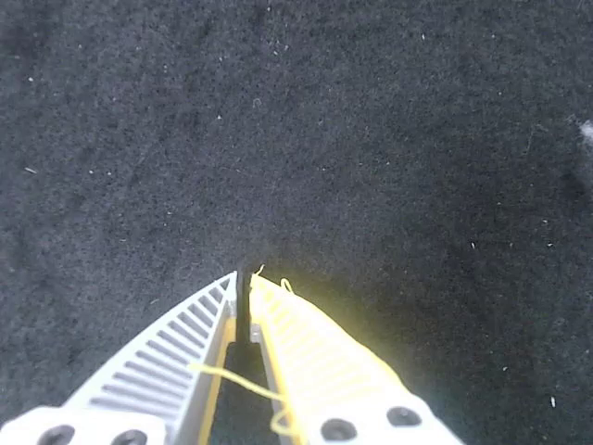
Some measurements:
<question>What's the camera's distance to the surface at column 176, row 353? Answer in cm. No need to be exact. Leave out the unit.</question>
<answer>9</answer>
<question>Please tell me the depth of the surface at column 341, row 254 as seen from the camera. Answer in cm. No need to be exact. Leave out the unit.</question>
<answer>14</answer>
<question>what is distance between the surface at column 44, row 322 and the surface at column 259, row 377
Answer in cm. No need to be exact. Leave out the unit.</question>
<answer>7</answer>
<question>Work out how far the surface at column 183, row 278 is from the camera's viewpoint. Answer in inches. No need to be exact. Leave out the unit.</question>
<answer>5</answer>
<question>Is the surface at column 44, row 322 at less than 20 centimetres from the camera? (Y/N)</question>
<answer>Y.</answer>
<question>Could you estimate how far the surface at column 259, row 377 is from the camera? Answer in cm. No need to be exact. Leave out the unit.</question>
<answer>13</answer>
